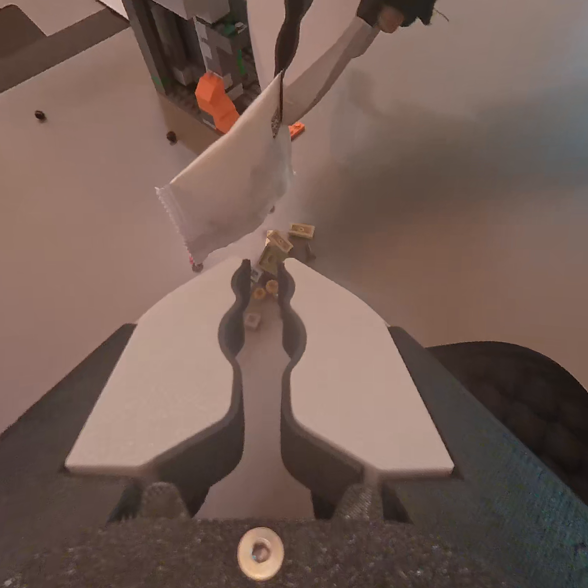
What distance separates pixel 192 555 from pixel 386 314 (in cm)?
19.2

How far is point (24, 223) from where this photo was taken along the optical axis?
0.261m

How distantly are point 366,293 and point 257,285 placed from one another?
2.60 inches

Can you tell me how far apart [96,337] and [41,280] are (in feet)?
0.201

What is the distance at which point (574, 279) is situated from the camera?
0.235m

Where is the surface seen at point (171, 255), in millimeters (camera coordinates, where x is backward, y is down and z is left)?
(-248, -26, 83)

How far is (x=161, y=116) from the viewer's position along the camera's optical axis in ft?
0.997

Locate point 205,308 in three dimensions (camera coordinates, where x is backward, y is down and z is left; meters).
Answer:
(-0.098, 0.004, 0.024)

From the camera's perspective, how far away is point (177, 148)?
28.8 cm

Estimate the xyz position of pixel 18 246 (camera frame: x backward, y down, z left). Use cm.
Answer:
(-25.2, -3.4, 19.4)

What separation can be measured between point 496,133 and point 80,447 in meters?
0.320

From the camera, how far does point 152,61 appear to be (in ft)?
0.931

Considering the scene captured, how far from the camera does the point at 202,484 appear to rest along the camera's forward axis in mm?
73

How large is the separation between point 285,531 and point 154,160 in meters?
0.288

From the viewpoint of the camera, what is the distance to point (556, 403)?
187mm

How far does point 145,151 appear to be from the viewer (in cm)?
28.8

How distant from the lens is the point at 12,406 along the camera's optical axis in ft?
0.677
